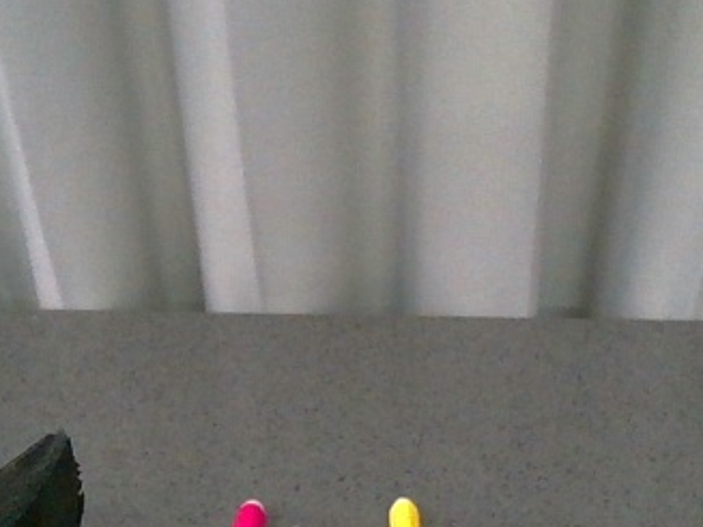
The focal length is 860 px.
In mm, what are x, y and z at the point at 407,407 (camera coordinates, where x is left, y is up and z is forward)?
(-36, -92, 548)

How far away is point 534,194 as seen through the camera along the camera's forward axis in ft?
1.990

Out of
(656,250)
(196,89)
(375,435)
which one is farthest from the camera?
(656,250)

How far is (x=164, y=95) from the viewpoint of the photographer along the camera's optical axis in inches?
23.78

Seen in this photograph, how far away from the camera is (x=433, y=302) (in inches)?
26.41

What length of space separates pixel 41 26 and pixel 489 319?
1.217 ft

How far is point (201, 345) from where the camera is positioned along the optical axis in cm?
61.4

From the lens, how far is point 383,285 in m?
0.687

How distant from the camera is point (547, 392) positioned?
0.561 m

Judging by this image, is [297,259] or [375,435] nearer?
[375,435]

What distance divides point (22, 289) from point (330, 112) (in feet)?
0.994

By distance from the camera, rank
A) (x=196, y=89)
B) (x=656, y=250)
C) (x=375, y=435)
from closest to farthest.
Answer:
(x=375, y=435) < (x=196, y=89) < (x=656, y=250)

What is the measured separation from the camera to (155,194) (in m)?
0.650

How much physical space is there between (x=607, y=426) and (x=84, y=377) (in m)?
0.345

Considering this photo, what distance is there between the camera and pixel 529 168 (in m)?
0.596

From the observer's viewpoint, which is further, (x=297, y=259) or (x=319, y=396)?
(x=297, y=259)

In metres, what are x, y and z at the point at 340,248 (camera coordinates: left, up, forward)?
(0.008, 0.011, 0.652)

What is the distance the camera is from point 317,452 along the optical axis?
0.511m

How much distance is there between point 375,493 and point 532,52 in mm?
293

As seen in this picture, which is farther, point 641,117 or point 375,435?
point 641,117

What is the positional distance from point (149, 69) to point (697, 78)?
37.0 cm

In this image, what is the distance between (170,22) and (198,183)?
0.115 metres

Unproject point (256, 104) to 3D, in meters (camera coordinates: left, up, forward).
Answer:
(0.062, 0.105, 0.567)
